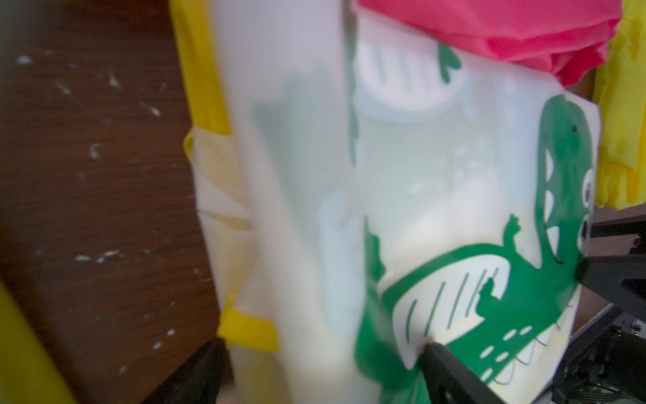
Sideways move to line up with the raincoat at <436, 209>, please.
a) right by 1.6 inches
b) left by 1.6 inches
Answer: a
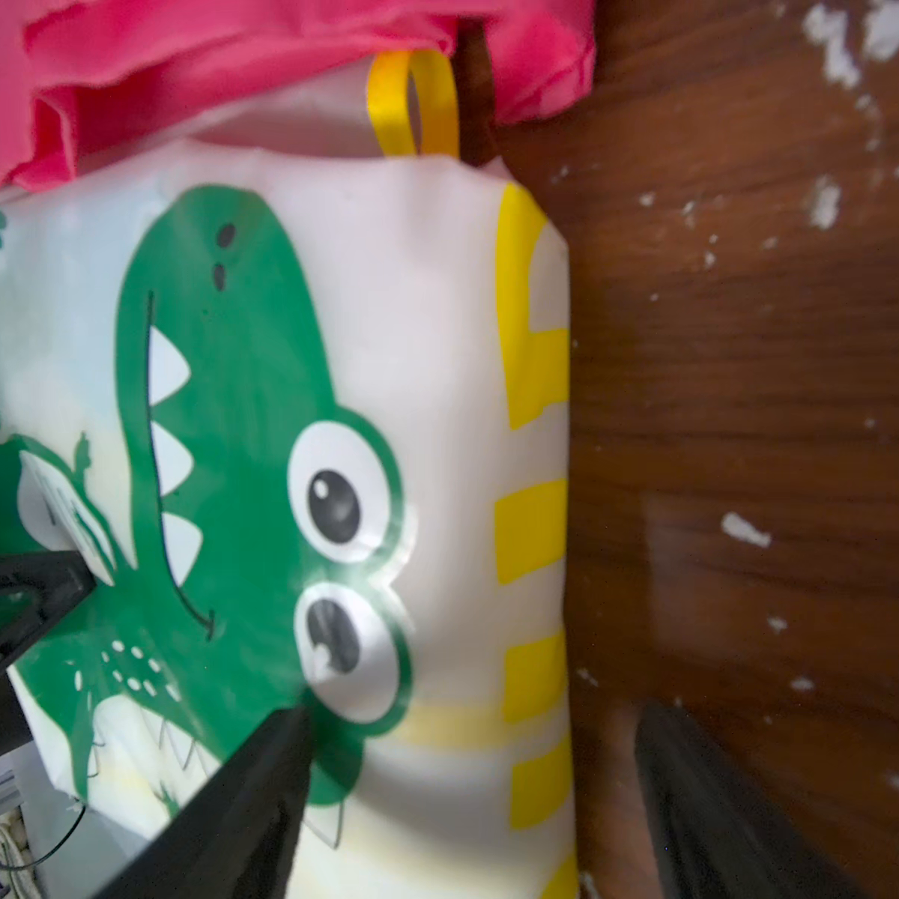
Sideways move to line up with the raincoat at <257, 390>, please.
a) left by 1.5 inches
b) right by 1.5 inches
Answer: a
